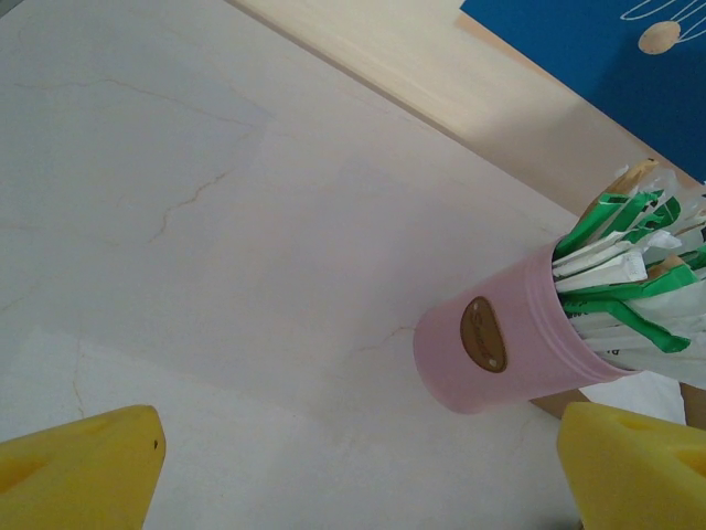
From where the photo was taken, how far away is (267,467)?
0.293 meters

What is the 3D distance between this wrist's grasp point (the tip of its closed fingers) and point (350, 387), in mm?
262

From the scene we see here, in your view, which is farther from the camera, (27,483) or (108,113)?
(108,113)

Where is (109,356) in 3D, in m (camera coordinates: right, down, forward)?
(-0.157, 0.059, 0.278)

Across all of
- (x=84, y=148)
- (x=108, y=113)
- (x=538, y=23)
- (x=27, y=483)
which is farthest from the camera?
(x=538, y=23)

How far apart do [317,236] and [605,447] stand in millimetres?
334

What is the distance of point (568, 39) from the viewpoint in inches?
18.15

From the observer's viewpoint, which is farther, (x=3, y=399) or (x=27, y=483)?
(x=3, y=399)

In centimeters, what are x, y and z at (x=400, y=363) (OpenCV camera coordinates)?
(4.2, 8.7, 38.1)

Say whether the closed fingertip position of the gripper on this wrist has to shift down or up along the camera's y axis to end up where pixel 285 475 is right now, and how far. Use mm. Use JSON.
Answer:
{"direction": "down", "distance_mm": 110}

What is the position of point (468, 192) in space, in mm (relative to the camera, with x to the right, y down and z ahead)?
(142, -89, 535)

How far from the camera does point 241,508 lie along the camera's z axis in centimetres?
27.5

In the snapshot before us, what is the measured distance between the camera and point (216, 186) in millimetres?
371

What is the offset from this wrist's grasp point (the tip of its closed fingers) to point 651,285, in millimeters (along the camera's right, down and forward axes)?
(151, -24, 127)

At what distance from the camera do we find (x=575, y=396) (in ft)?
1.322

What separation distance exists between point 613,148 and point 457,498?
0.473 metres

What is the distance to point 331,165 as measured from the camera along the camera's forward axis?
1.460 feet

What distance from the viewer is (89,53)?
36.8cm

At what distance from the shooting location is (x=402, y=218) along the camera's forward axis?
460mm

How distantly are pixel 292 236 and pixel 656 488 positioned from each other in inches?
13.39

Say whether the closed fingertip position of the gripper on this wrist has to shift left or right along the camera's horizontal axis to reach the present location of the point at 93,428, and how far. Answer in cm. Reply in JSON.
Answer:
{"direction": "left", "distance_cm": 5.0}

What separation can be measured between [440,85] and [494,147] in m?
0.119

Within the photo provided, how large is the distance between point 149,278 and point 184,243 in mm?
39

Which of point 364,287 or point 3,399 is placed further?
point 364,287

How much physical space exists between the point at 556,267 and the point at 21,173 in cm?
37.1

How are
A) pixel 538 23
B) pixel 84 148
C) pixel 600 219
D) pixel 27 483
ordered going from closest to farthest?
pixel 27 483 < pixel 600 219 < pixel 84 148 < pixel 538 23

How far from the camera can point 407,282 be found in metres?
0.426
